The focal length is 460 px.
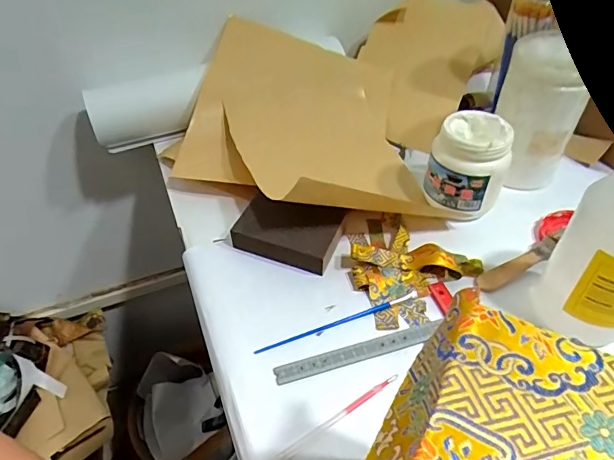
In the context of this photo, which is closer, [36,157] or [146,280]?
[36,157]

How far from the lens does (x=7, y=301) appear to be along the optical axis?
0.754 m

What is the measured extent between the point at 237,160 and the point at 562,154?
0.362 metres

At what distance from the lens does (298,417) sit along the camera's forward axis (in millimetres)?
337

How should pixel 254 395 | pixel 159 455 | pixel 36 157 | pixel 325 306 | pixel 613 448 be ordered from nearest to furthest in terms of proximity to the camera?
pixel 613 448, pixel 254 395, pixel 325 306, pixel 36 157, pixel 159 455

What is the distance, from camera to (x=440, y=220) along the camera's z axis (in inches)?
18.98

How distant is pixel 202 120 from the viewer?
0.535 meters

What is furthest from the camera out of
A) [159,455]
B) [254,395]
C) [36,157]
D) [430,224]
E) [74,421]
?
[159,455]

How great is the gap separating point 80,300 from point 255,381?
1.914 feet

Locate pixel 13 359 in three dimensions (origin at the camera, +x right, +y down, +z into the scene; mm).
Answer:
(-472, 209, 738)

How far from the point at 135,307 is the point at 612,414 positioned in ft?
2.759

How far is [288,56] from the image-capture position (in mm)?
568

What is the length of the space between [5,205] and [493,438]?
701 mm

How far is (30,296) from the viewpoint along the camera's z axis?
0.772 m

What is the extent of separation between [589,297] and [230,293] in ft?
0.970

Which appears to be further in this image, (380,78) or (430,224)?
(380,78)

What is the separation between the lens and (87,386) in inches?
28.04

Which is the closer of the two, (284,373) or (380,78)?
(284,373)

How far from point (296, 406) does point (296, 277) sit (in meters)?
0.125

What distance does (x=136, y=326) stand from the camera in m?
0.904

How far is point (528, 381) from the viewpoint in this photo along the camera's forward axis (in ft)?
0.541

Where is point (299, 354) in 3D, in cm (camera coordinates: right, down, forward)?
(-0.6, 10.2, 37.5)

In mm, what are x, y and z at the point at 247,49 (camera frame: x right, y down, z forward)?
(-68, -205, 521)
